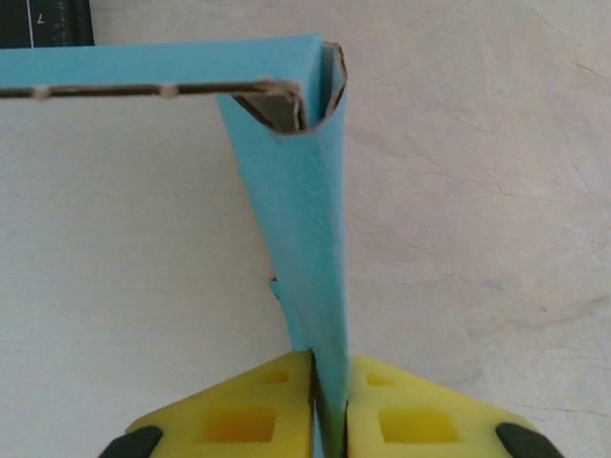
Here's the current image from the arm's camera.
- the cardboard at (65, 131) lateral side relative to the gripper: Left.
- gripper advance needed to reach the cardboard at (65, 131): 20 centimeters.
